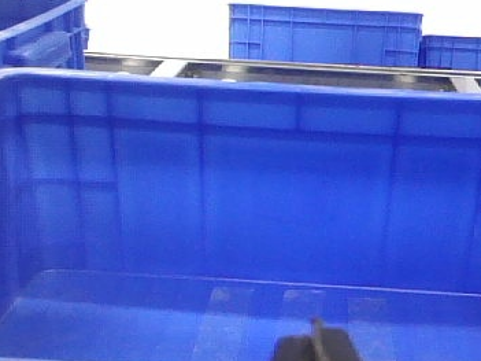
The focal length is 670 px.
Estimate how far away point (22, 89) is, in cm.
47.2
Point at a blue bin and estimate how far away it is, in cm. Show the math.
Location: (266, 32)
Endpoints: (230, 31), (419, 41)
Apparent size = √((419 - 230)² + (41 - 31)²) = 189 px
Physical size ≈ 41.4 cm
Distance from the camera = focal length · physical size / apparent size = 670 · 41.4 / 189 = 146.8 cm
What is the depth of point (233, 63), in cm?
114.4
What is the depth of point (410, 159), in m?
0.480
